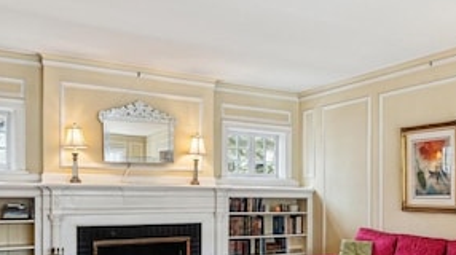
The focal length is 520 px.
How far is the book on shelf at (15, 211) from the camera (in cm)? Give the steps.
Opposite edges: (0, 211), (31, 210)
Physical span ≈ 31.1 cm
Span in pixels = √((31 − 0)² + (211 − 210)²) = 31 px
Distance from the camera = focal length × physical span ÷ span in pixels = 520 × 31.1 ÷ 31 = 521.7 cm
